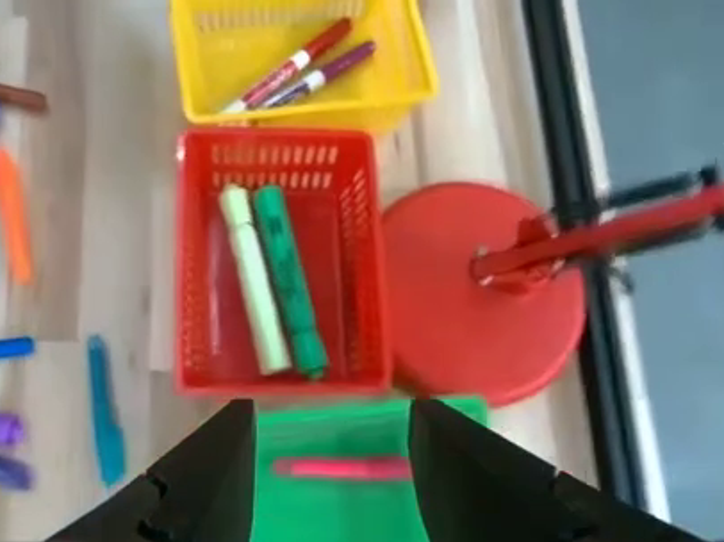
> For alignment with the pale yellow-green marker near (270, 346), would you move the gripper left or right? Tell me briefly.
From what I can see, left.
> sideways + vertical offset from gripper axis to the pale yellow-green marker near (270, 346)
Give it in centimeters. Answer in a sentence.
Shift 1.9 cm left and 7.8 cm down.
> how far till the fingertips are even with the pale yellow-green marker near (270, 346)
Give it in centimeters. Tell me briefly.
About 21.5 cm along the axis.
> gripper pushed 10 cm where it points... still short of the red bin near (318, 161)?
yes
